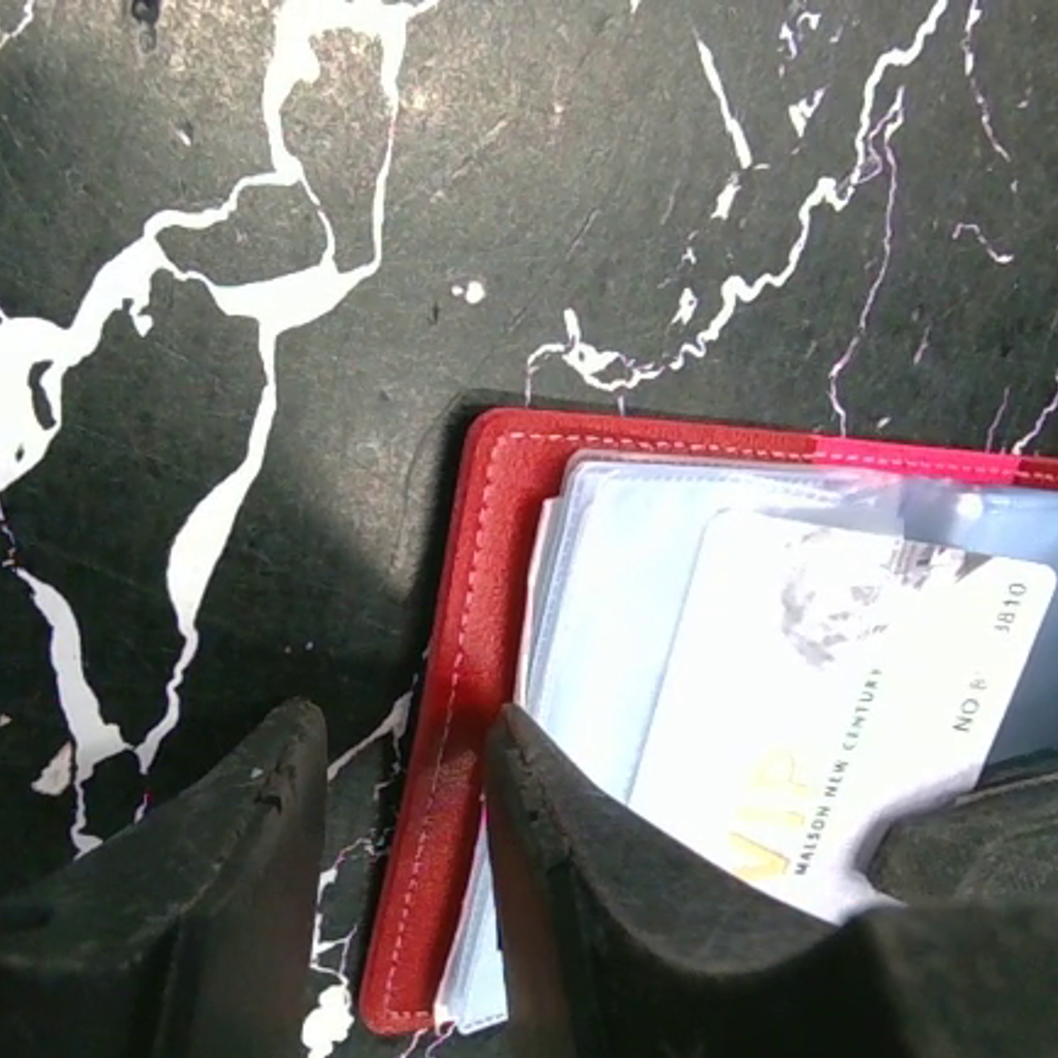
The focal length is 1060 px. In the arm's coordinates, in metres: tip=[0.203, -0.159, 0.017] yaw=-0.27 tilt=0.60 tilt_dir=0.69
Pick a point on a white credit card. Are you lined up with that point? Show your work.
White credit card: at (856, 634)
Spot straight below the gripper: (387, 706)
Error right in the picture ≈ 0.068 m
Error up in the picture ≈ 0.008 m
Picture right, in the arm's axes = (cos(yaw), sin(yaw)) = (cos(-0.27), sin(-0.27)) = (0.964, -0.267)
Picture up, in the arm's axes = (-sin(yaw), cos(yaw)) = (0.267, 0.964)
Move = error right × picture right + error up × picture up = 0.068 × (0.964, -0.267) + 0.008 × (0.267, 0.964) = (0.068, -0.010) m
Goal = tip + move = (0.203, -0.159) + (0.068, -0.010) = (0.271, -0.169) m
Length of the move = √(0.068² + (-0.010)²) = 0.069 m
Lined up (within 0.02 m)? 0.069 ≥ 0.02, so no
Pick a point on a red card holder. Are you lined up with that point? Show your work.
Red card holder: at (524, 441)
Spot straight below the gripper: (387, 706)
Error right in the picture ≈ 0.018 m
Error up in the picture ≈ 0.038 m
Picture right, in the arm's axes = (cos(yaw), sin(yaw)) = (cos(-0.27), sin(-0.27)) = (0.964, -0.267)
Picture up, in the arm's axes = (-sin(yaw), cos(yaw)) = (0.267, 0.964)
Move = error right × picture right + error up × picture up = 0.018 × (0.964, -0.267) + 0.038 × (0.267, 0.964) = (0.027, 0.032) m
Goal = tip + move = (0.203, -0.159) + (0.027, 0.032) = (0.230, -0.127) m
Length of the move = √(0.027² + 0.032²) = 0.042 m
Lined up (within 0.02 m)? 0.042 ≥ 0.02, so no
